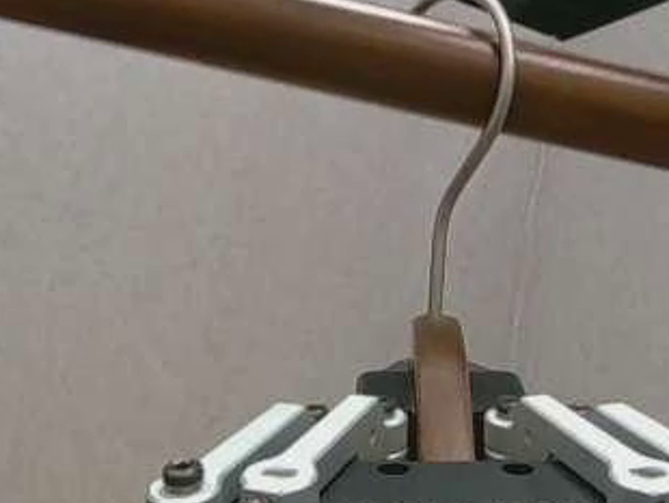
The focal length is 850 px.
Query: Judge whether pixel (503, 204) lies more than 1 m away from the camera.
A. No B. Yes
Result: B. Yes
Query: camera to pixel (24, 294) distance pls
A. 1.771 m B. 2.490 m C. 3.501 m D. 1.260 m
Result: A. 1.771 m
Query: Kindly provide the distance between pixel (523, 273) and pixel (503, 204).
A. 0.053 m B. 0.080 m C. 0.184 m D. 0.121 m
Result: C. 0.184 m
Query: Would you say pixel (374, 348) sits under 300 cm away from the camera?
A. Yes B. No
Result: A. Yes
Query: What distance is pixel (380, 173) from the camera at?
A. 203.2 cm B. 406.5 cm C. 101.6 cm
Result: A. 203.2 cm
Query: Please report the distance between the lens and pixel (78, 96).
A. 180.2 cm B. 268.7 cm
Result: A. 180.2 cm
